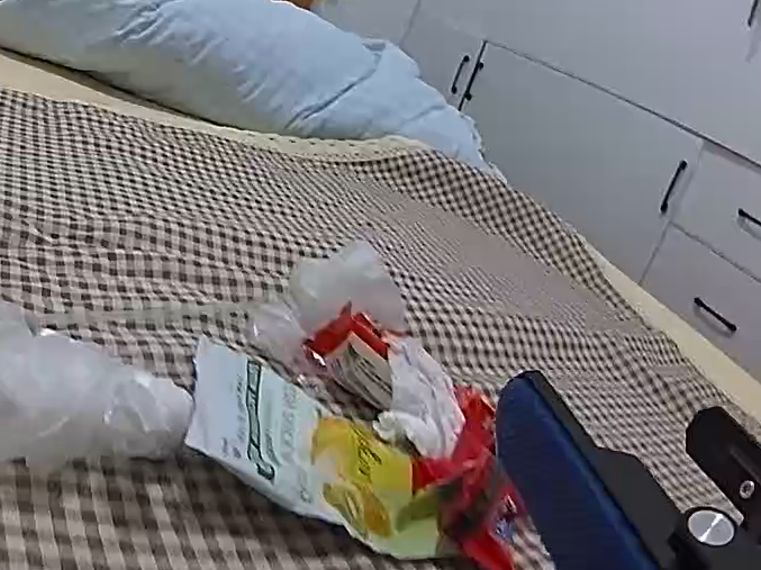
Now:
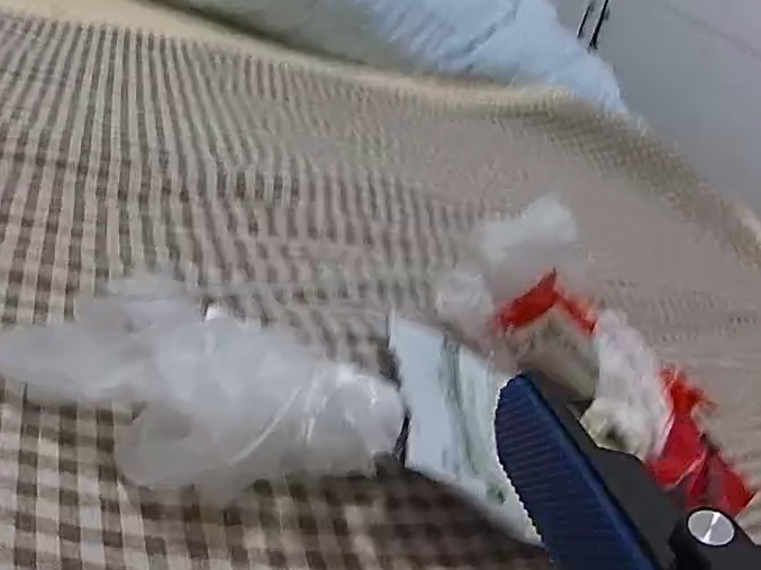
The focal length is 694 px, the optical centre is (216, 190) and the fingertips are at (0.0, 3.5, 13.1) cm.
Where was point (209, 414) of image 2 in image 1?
[26, 399]
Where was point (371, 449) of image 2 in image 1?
[149, 430]
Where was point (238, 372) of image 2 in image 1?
[52, 370]
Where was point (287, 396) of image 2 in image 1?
[87, 388]
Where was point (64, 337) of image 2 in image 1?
out of view
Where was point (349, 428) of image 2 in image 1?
[133, 415]
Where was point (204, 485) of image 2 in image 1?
[30, 459]
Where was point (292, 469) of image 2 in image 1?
[102, 452]
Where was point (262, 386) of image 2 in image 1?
[69, 380]
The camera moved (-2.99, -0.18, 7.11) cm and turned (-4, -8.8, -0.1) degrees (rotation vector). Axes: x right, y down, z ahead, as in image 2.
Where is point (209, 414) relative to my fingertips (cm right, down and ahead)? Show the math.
Same point in image 1: (26, 399)
Lens distortion: too large to triangulate
Estimated depth ≈ 19.6 cm
Right of the camera ≈ -0.2 cm
Down from the camera ≈ 6.6 cm
Offset = (right, down, depth) - fingertips = (-0.2, 6.6, 19.6) - (0.0, 3.5, 13.1) = (-0.2, 3.1, 6.5) cm
Between the fingers? no
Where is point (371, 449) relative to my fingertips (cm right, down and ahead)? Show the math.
Same point in image 1: (149, 430)
Lens distortion: too large to triangulate
Estimated depth ≈ 21.3 cm
Right of the camera ≈ 5.1 cm
Down from the camera ≈ 8.5 cm
Offset = (right, down, depth) - fingertips = (5.1, 8.5, 21.3) - (0.0, 3.5, 13.1) = (5.1, 5.0, 8.2) cm
Between the fingers? no
